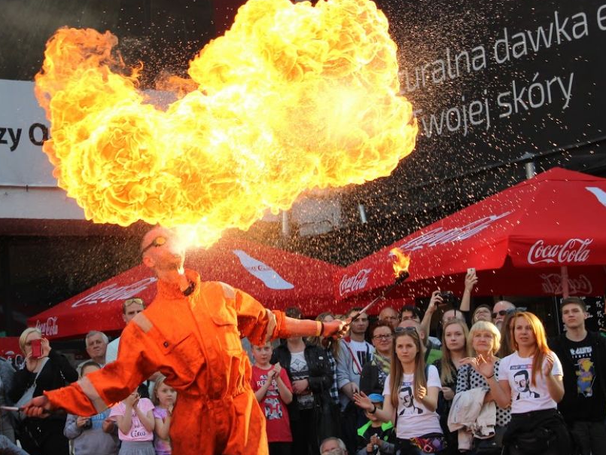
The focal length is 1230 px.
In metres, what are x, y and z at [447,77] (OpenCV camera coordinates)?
(1.77, -1.84, 15.16)

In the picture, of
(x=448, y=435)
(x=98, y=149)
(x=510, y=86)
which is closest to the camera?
(x=98, y=149)

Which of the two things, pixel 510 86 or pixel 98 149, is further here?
pixel 510 86

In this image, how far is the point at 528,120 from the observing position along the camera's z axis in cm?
1419

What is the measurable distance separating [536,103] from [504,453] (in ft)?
22.2

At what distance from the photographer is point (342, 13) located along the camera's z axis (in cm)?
874

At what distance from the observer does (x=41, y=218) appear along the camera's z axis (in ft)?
51.1

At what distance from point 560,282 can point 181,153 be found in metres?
4.17

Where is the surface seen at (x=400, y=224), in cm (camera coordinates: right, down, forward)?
(129, -3, 1626)

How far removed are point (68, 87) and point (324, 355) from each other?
9.81 ft

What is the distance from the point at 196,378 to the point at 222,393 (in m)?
0.16

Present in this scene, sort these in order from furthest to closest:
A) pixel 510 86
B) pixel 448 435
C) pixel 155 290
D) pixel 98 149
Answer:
pixel 510 86 → pixel 155 290 → pixel 448 435 → pixel 98 149

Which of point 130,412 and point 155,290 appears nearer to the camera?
point 130,412

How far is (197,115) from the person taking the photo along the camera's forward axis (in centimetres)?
784

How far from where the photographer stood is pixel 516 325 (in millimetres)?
8225

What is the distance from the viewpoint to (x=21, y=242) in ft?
54.9

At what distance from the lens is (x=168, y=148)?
753 centimetres

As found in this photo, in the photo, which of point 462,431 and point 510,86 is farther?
point 510,86

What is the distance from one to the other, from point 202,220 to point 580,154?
758 centimetres

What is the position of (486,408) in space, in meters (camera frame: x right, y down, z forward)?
(1.26, 1.25, 8.51)

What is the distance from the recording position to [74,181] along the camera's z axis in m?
7.58

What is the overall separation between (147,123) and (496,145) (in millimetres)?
7665

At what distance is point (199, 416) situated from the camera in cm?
633
